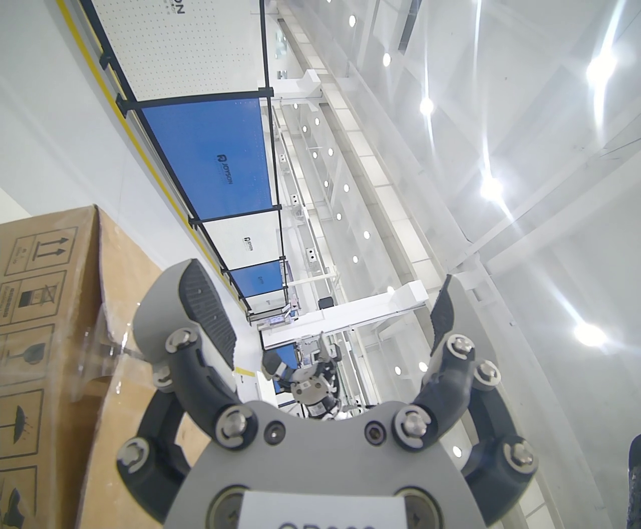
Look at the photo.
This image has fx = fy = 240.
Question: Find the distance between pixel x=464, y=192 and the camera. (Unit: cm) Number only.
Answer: 756.1

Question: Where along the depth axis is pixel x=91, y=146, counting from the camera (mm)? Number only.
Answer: 1316

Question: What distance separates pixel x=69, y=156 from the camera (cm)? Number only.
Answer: 112.5

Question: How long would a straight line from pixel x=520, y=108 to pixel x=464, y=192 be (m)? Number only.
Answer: 2.553

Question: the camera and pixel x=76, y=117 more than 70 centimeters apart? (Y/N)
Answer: Y

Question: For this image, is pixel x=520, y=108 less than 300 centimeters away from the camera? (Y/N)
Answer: N

